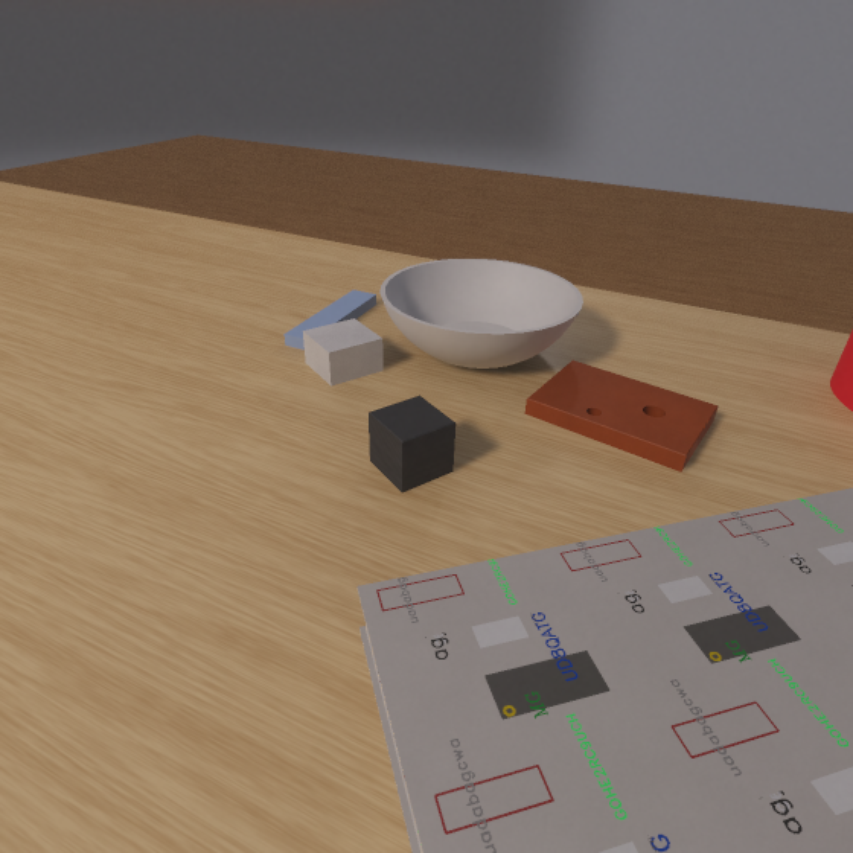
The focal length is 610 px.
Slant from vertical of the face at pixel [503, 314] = 50°
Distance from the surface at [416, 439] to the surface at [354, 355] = 10.8 cm
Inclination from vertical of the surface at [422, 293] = 34°
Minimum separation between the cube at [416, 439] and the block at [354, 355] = 7.6 cm
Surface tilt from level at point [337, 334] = 0°
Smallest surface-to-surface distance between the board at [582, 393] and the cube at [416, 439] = 6.5 cm
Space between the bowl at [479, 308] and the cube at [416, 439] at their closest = 5.5 cm
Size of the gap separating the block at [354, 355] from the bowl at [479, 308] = 1.2 cm
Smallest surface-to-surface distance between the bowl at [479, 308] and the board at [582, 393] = 1.5 cm
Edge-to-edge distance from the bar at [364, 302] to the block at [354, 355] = 1.2 cm
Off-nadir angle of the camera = 57°
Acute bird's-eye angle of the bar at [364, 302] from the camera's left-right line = 66°
